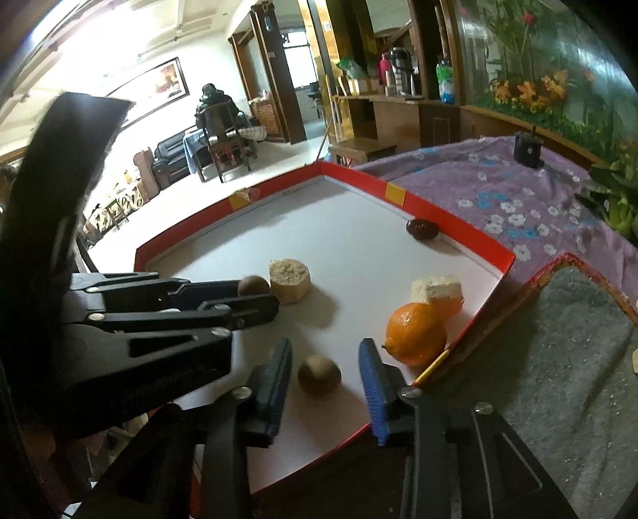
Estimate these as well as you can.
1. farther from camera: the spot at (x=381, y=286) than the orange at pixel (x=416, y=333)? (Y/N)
Y
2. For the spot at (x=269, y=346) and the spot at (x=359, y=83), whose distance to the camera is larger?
The spot at (x=359, y=83)
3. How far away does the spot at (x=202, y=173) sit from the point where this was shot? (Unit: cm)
286.7 cm
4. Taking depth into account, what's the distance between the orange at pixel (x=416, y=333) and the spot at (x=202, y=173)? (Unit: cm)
358.1 cm
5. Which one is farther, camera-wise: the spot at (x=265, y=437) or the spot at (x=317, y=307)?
The spot at (x=317, y=307)
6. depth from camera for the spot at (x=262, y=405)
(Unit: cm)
7.0 cm
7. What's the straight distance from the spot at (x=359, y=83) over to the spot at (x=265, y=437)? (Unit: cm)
199.9 cm
